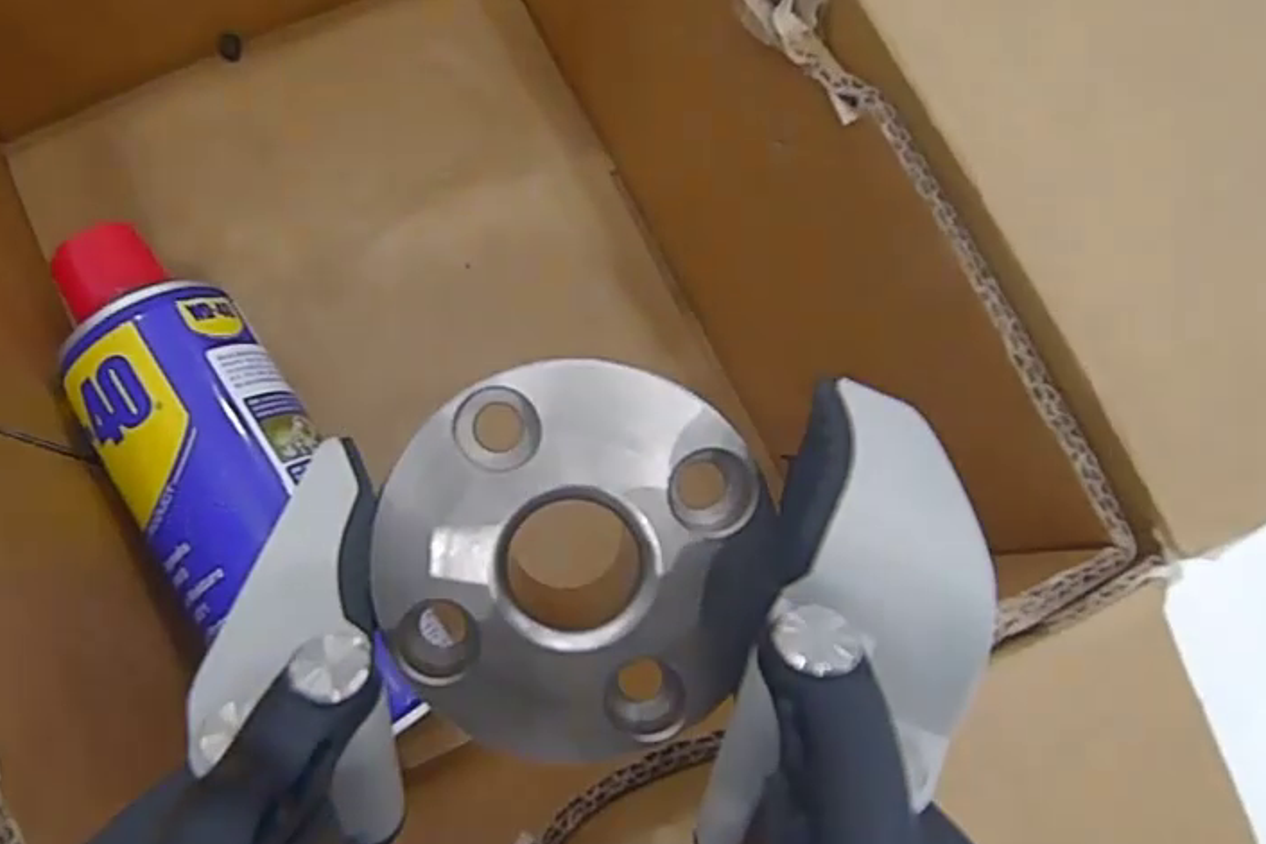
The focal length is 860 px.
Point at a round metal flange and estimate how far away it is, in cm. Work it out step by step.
Location: (612, 678)
Endpoints: (572, 361), (572, 760)
Size in the image = 760 - 361 = 399 px
Real size ≈ 5.2 cm
Distance from the camera = focal length · real size / size in the image = 860 · 5.2 / 399 = 11.2 cm
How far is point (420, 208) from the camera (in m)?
0.34
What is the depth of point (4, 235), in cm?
29.6
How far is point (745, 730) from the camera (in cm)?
8.9
